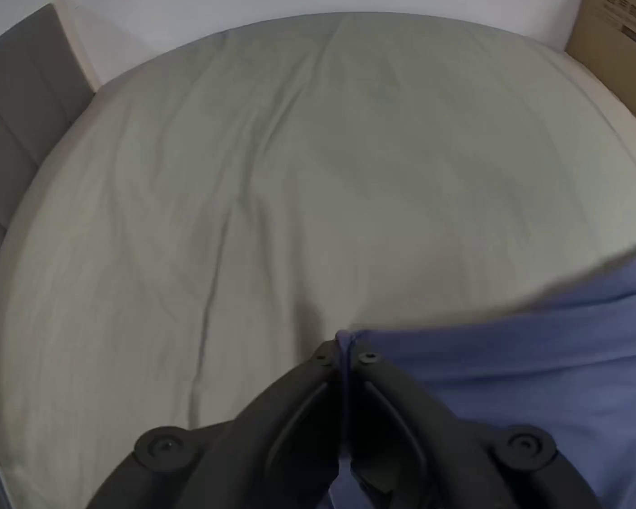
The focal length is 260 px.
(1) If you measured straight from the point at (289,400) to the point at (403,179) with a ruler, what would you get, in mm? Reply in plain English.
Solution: approx 149 mm
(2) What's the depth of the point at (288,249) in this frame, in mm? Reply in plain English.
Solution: About 149 mm from the camera.
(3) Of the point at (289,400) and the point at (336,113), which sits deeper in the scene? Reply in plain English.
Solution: My answer is the point at (336,113).
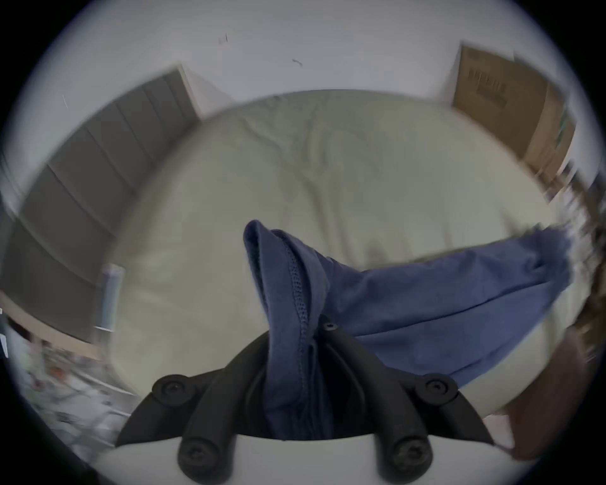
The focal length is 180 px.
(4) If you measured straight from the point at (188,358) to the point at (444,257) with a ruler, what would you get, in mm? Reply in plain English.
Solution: approx 387 mm
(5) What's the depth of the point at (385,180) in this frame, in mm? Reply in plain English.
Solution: About 267 mm from the camera.
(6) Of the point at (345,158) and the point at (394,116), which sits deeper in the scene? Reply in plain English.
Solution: My answer is the point at (394,116).
